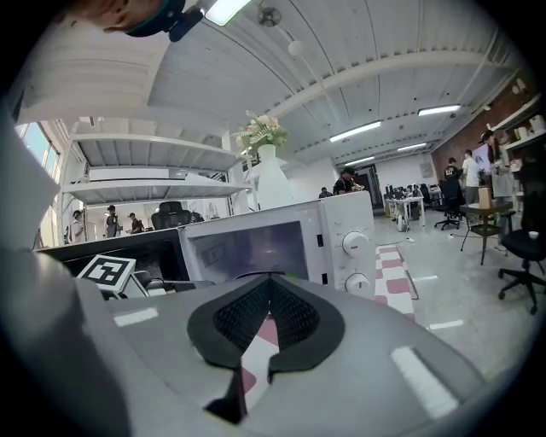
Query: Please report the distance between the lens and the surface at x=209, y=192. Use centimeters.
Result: 156.3 centimeters
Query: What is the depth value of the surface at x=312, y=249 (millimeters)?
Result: 230 millimeters
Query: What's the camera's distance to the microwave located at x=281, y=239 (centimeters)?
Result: 51.0 centimeters
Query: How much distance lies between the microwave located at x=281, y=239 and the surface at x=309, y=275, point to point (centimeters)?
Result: 28.0 centimeters
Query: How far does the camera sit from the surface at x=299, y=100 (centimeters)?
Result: 170.0 centimeters
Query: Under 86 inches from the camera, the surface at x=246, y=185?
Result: yes
